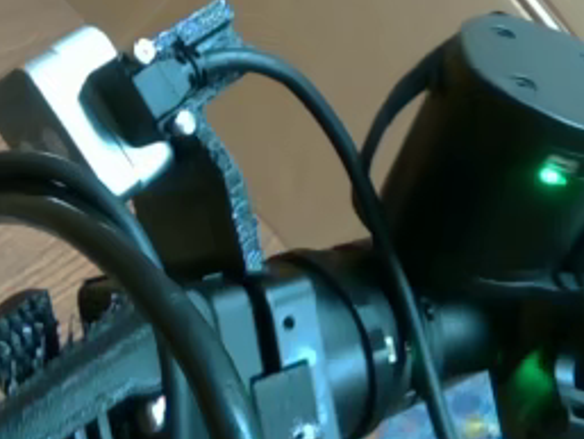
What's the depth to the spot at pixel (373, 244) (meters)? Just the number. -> 0.22
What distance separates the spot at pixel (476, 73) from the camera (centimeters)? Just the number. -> 18
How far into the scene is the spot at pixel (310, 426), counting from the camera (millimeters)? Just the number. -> 165
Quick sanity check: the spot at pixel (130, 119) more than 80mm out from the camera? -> yes
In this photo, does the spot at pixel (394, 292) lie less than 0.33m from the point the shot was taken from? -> yes
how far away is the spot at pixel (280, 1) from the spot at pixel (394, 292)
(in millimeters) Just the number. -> 747
